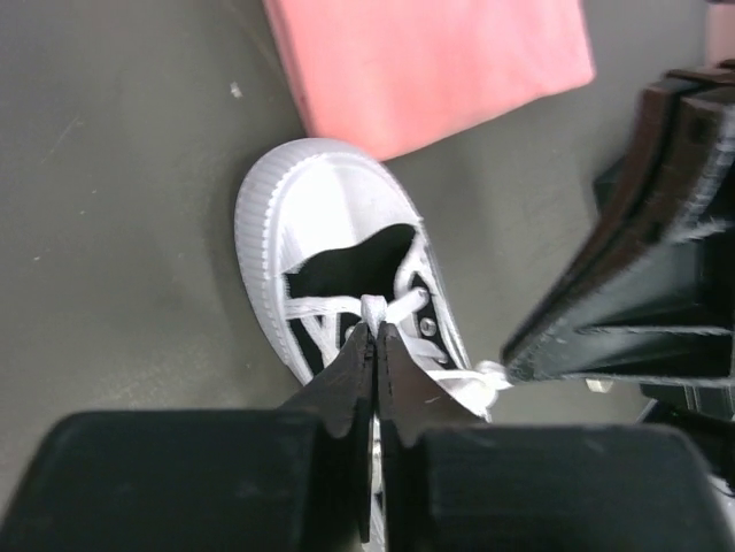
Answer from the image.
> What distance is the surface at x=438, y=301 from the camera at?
The camera is 22.5 centimeters from the surface at x=438, y=301.
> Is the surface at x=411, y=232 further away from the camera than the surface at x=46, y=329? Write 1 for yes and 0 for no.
1
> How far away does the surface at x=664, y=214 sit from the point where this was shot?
14.0 centimeters.
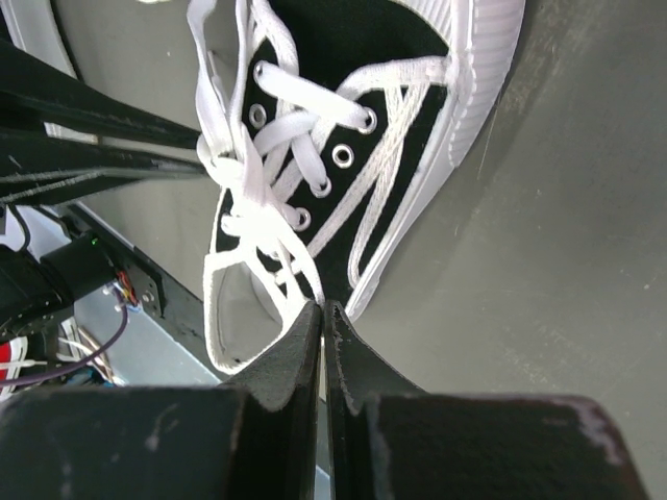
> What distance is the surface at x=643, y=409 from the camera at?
The camera is 18.6 centimeters from the surface at x=643, y=409.
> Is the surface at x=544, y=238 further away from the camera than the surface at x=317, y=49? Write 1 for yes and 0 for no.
1
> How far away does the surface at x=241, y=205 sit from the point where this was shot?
14.7 centimeters.
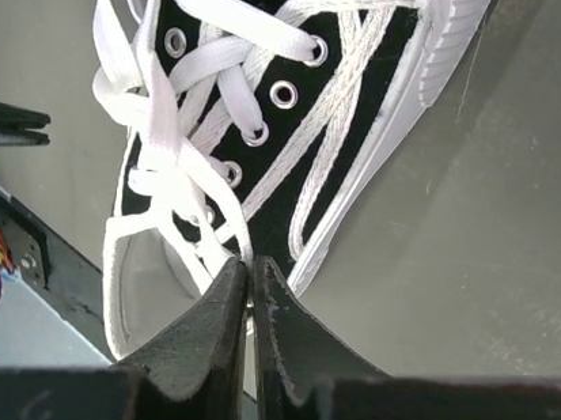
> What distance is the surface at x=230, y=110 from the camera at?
The camera is 15.6 centimeters from the surface at x=230, y=110.
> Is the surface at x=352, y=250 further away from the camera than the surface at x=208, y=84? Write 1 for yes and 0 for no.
1
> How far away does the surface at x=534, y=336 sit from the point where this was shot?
20.9 centimeters.
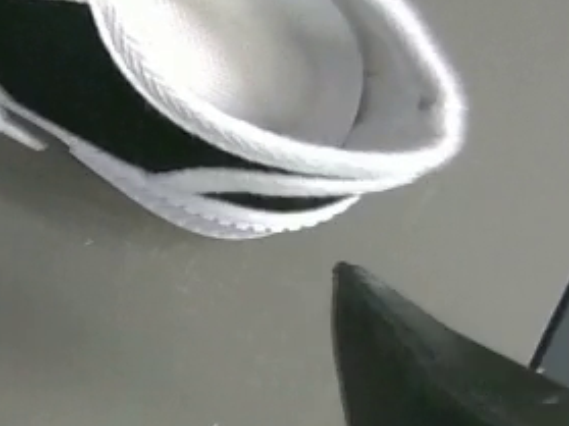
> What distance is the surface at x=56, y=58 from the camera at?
The camera is 14.4 centimeters from the surface at x=56, y=58.
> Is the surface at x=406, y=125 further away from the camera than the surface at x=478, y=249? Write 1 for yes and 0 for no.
0
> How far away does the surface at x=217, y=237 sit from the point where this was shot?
24.3 centimeters.
